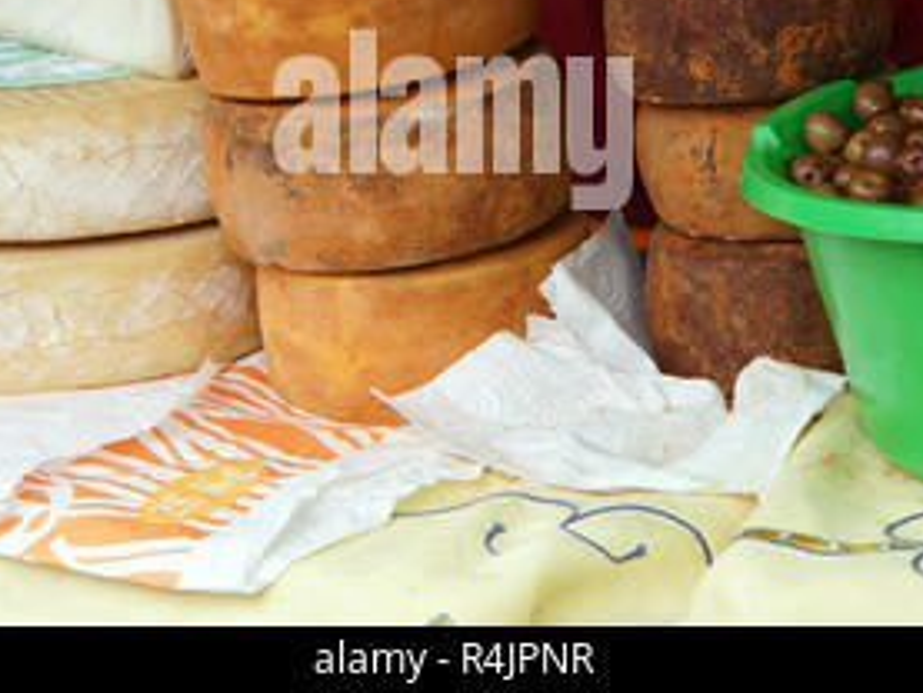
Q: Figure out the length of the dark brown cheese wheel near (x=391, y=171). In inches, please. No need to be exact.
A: about 7 in
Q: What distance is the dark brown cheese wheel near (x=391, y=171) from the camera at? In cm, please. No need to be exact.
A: about 138 cm
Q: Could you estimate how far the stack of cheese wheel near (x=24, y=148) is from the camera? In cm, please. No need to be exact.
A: about 145 cm
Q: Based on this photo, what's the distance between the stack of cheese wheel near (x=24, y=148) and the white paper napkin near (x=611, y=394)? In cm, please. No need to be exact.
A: about 34 cm
